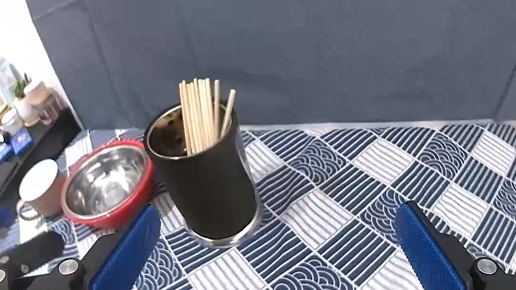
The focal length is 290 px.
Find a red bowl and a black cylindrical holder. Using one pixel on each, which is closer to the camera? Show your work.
Red bowl: pixel (125, 155), depth ≈ 46.3 cm
Black cylindrical holder: pixel (212, 187), depth ≈ 30.3 cm
Depths: 30.3 < 46.3
Closer to the camera: black cylindrical holder
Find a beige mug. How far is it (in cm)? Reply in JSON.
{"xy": [40, 189], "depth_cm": 38.7}
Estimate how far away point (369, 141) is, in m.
0.48
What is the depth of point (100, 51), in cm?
48.3
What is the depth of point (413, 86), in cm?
44.2
